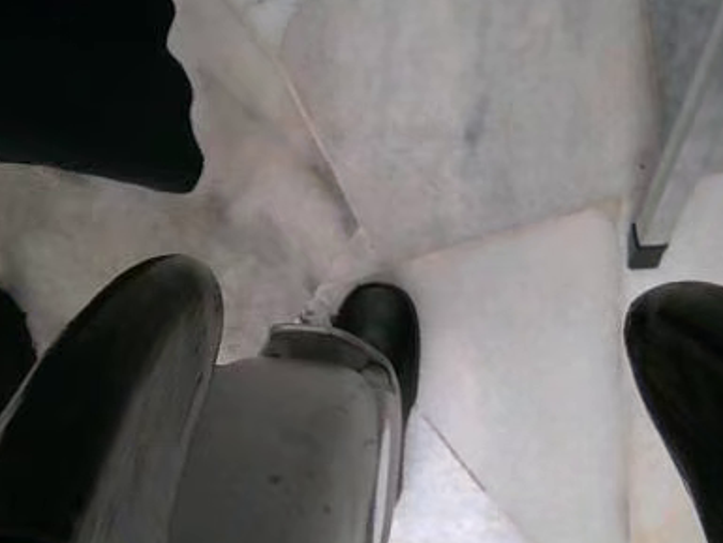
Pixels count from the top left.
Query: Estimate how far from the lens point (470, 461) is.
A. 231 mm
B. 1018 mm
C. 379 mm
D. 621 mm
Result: D
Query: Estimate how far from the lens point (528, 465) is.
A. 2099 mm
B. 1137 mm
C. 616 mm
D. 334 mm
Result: C
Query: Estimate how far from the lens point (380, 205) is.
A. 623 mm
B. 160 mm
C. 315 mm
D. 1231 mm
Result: A
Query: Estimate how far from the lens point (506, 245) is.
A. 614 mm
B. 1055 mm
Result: A
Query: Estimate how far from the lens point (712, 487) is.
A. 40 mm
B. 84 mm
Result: B
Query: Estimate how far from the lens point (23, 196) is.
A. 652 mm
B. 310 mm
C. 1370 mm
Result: A
